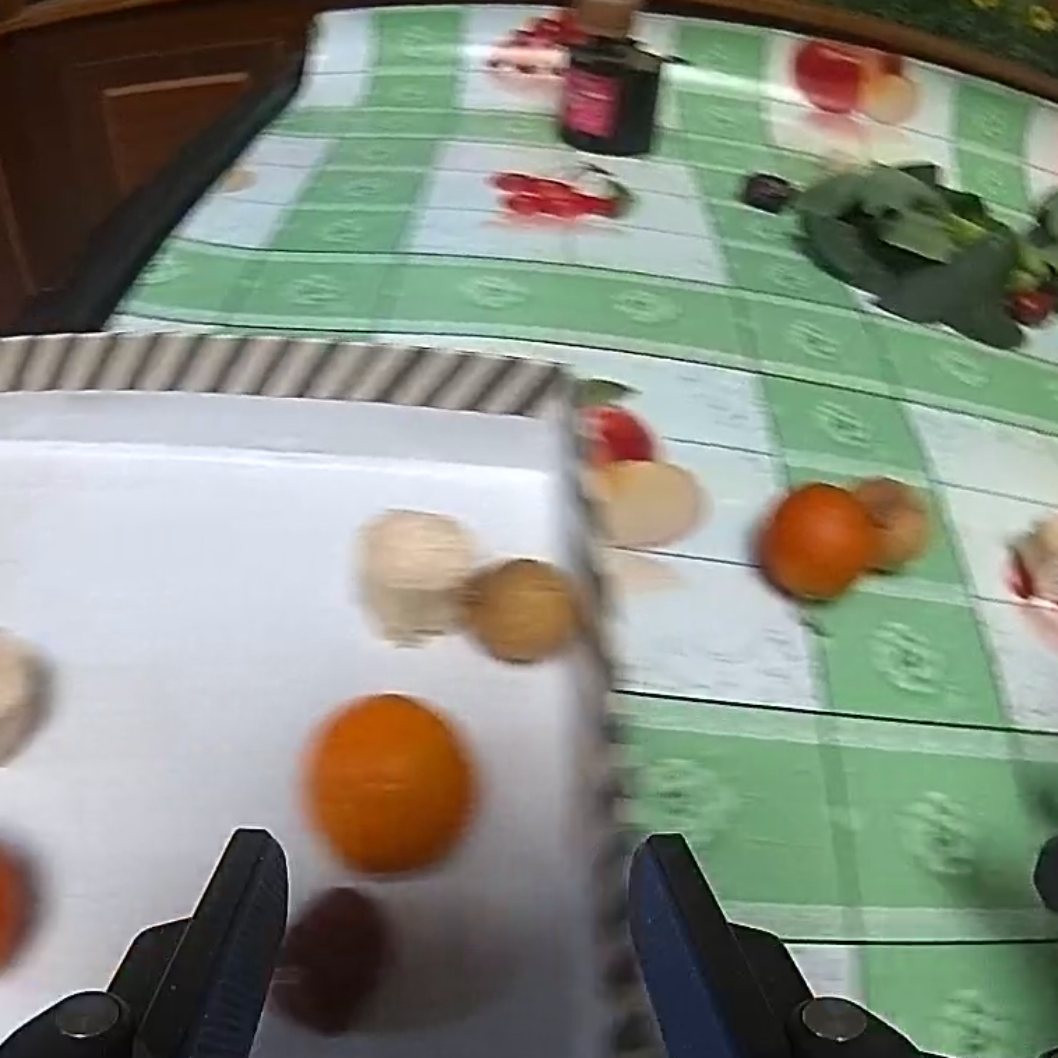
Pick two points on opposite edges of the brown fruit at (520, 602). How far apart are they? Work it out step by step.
Real span: about 2.4 cm
Endpoints: (520, 559), (520, 665)
Span in pixels = 665 - 559 = 106 px
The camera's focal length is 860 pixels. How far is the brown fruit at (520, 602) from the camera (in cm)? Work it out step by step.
Distance = focal length * real span / span in pixels = 860 * 2.4 / 106 = 19.5 cm
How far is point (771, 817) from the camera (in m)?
0.18
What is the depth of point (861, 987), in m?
0.16
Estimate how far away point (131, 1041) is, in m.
0.07
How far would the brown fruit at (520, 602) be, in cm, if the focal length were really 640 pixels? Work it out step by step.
Distance = focal length * real span / span in pixels = 640 * 2.4 / 106 = 14.5 cm
